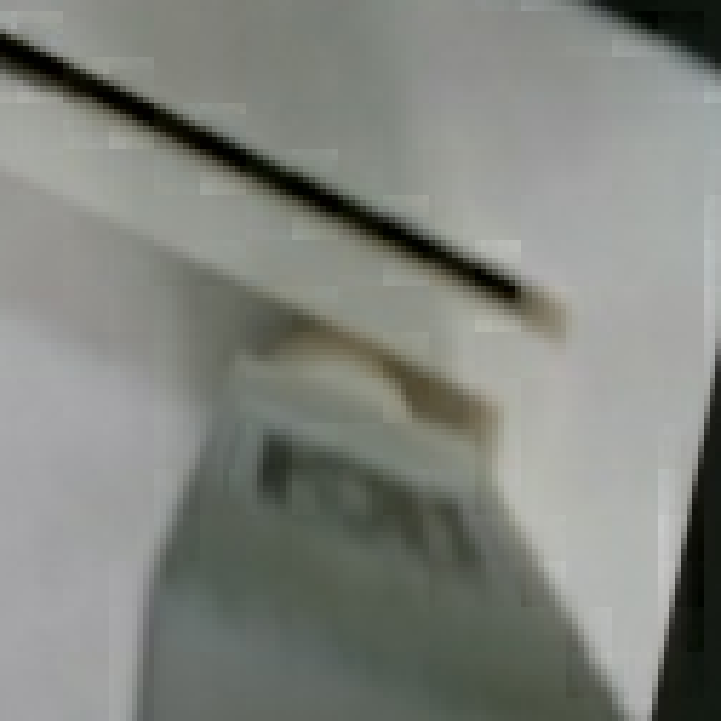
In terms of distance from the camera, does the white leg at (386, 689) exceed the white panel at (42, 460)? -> no
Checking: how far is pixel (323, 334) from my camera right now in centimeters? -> 13.3 centimetres
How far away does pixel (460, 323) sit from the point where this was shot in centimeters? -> 11.9 centimetres
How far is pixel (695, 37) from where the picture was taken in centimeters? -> 14.6 centimetres
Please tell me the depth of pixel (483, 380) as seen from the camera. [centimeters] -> 12.0 centimetres
